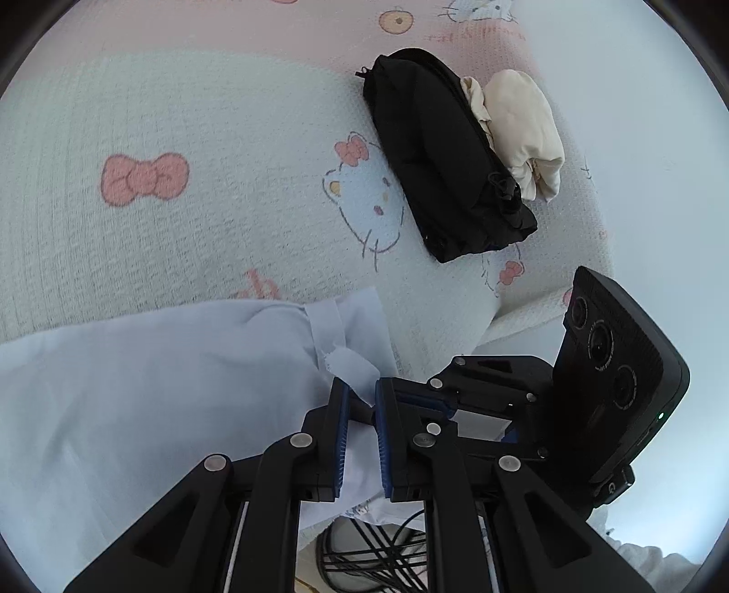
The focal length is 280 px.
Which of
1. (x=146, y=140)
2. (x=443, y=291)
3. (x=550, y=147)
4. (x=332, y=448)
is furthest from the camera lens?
(x=443, y=291)

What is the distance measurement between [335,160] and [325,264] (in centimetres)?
9.7

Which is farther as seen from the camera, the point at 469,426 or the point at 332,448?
the point at 469,426

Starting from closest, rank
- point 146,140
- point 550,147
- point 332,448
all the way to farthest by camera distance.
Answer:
1. point 332,448
2. point 146,140
3. point 550,147

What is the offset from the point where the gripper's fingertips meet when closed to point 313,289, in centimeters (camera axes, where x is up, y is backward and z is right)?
(4.6, -4.7, -3.0)

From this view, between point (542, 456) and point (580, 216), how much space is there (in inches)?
17.99

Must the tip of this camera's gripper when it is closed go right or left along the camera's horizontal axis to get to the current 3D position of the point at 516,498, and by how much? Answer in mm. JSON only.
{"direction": "right", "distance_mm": 39}

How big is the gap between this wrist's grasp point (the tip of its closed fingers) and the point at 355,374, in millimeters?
4

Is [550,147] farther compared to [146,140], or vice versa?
[550,147]

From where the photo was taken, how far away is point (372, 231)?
0.754 feet

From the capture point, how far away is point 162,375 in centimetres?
9.0

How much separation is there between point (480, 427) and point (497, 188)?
7.32 inches

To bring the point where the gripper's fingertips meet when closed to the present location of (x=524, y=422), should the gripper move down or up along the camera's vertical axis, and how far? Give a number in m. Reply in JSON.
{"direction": "down", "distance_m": 0.024}

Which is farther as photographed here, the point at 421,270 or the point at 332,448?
the point at 421,270

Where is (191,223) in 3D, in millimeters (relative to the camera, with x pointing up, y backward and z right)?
(45, -125, -90)

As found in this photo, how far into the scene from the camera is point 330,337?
0.142 m

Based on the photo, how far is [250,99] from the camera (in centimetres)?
15.9

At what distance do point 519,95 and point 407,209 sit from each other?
0.178m

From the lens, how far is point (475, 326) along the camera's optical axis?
1.194ft

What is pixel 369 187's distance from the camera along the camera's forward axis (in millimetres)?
238

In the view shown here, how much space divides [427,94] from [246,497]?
31.4cm

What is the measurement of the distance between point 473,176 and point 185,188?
0.221 metres

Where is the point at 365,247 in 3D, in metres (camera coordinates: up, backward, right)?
(0.048, -0.220, 0.004)

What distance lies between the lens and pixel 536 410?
0.394 ft

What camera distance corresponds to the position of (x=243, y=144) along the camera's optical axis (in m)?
0.153

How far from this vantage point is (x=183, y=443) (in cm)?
8.5

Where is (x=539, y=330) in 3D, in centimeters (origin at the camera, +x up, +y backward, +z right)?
(-4.0, -42.3, 31.8)
